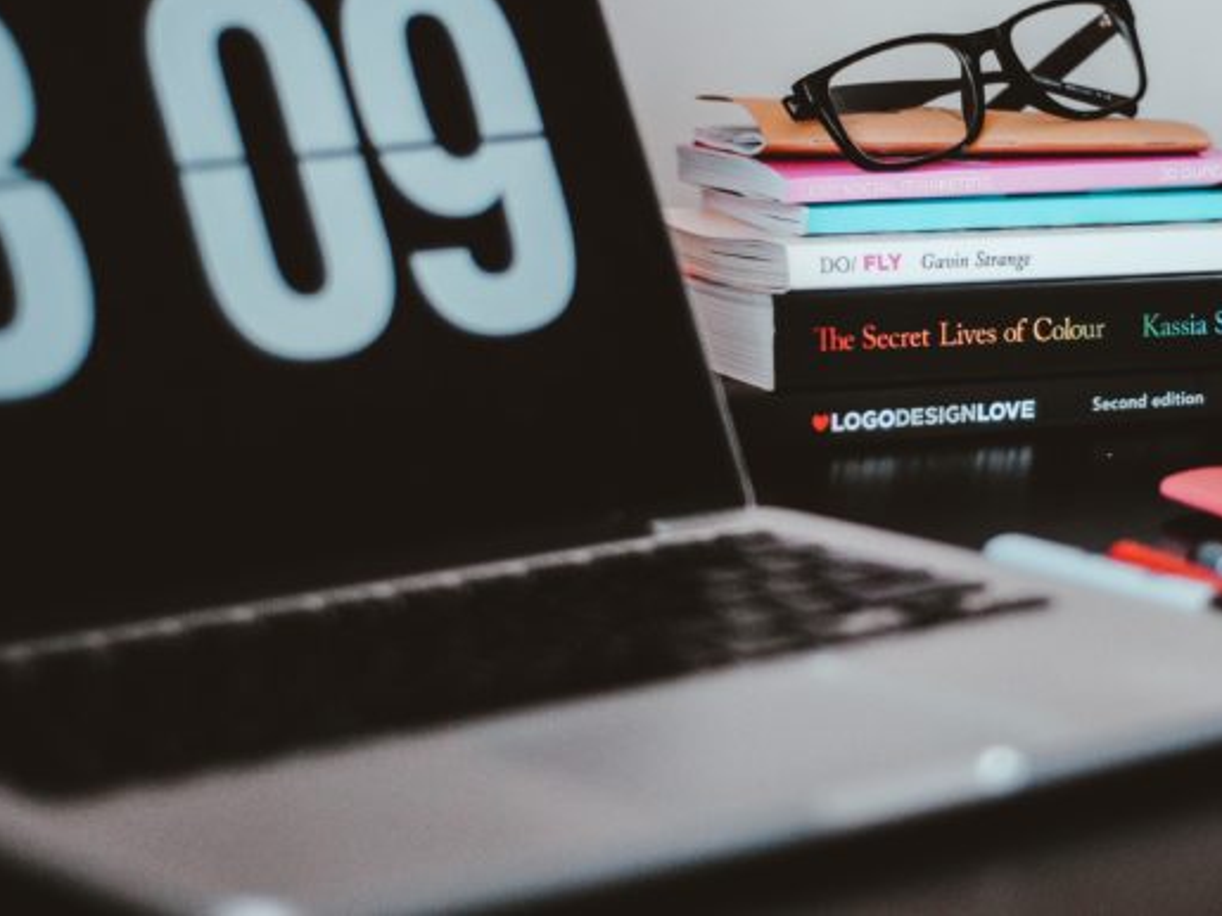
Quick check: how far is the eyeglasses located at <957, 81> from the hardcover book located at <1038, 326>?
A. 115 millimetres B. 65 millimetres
A
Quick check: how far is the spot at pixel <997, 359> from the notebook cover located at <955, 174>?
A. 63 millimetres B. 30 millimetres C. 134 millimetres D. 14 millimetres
A
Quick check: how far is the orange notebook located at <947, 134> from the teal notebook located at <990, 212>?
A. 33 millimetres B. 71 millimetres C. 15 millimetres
A
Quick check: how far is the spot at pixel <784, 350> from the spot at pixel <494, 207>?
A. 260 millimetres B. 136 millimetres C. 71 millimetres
B
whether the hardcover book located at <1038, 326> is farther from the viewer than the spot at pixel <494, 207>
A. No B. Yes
B
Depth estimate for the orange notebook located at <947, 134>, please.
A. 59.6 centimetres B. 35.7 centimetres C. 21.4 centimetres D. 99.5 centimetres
D
